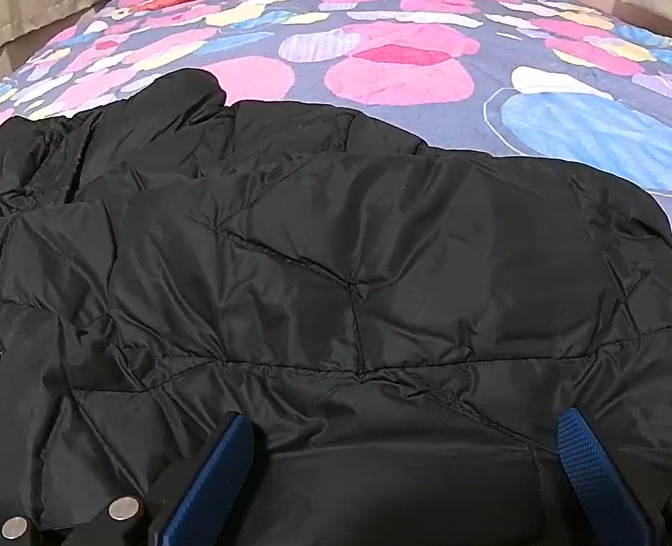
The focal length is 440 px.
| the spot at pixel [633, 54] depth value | 41.2 cm. |
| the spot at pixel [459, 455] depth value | 9.5 cm. |
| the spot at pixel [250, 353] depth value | 12.4 cm. |
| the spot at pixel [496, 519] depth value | 8.1 cm. |
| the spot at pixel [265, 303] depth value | 12.9 cm. |
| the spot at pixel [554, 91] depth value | 29.1 cm. |
